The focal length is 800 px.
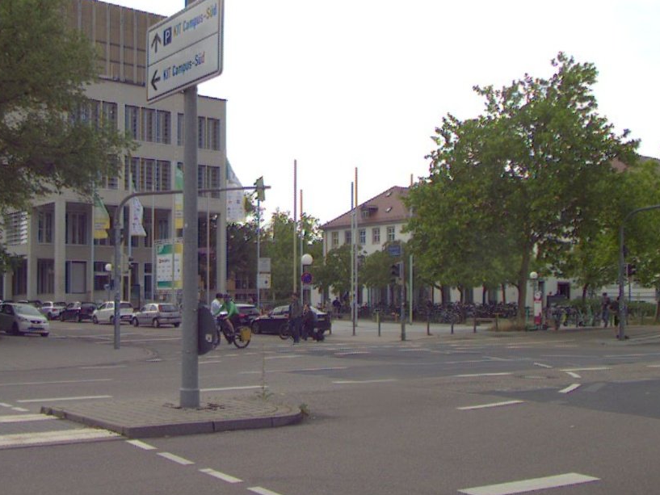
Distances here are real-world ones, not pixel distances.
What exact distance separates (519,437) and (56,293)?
178 ft

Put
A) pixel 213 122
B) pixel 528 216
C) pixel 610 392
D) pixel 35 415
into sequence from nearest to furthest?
1. pixel 35 415
2. pixel 610 392
3. pixel 528 216
4. pixel 213 122

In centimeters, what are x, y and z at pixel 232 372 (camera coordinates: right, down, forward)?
(-182, 222, 1462)

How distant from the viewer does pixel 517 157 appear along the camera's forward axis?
4356cm

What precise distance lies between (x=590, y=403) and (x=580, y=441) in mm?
3035

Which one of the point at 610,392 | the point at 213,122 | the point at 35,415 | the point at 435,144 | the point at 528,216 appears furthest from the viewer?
the point at 213,122

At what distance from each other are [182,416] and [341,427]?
165cm

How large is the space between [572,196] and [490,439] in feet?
110

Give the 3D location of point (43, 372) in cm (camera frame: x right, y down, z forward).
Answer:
(-548, 231, 1451)

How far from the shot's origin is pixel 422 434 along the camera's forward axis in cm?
832

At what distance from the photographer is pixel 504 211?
42953 millimetres

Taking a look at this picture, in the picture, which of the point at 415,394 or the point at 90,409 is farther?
the point at 415,394

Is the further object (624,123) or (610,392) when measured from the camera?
(624,123)

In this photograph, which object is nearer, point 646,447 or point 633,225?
point 646,447

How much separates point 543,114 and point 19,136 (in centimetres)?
2510

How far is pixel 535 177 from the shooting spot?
37265 mm

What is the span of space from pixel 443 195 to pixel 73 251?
1558 inches

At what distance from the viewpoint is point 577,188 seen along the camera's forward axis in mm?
39091

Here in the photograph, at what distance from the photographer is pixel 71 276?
222 feet

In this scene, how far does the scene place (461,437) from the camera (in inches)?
322

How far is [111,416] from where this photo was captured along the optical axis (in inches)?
309

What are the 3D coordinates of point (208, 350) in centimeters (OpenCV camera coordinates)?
(-338, 275, 2177)

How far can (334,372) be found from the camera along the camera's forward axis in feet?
48.2
